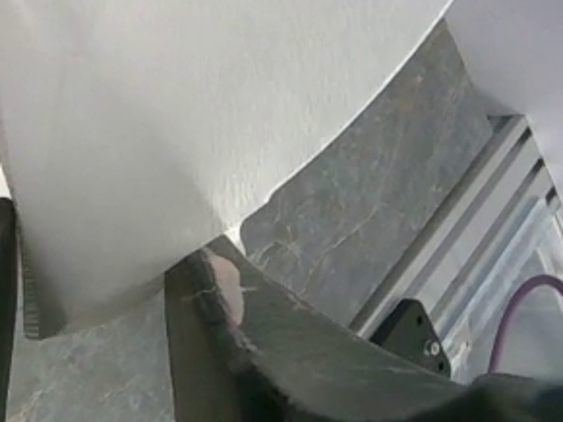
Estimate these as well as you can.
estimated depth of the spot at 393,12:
12.2 cm
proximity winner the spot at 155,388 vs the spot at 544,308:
The spot at 155,388
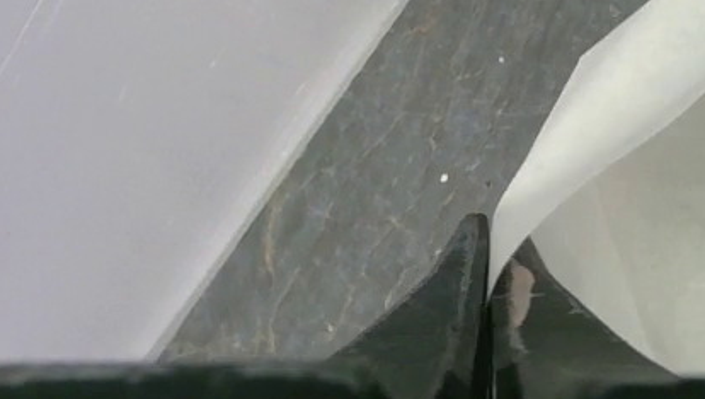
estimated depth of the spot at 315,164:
66.8 cm
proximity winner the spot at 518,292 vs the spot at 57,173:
The spot at 518,292
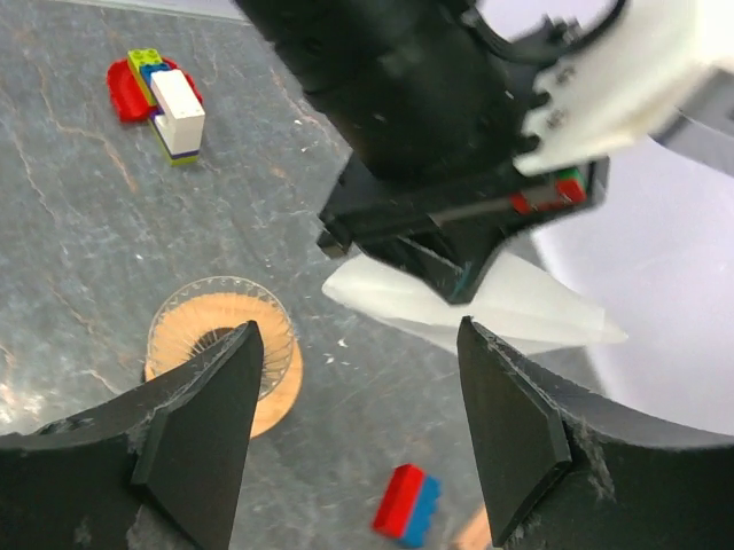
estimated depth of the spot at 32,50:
55.8 cm
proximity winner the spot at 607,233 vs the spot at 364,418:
The spot at 364,418
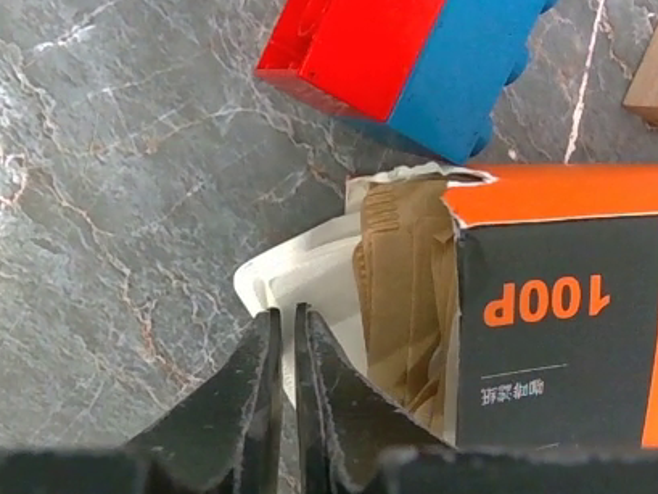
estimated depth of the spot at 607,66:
18.0 cm
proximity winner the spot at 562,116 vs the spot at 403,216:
The spot at 403,216
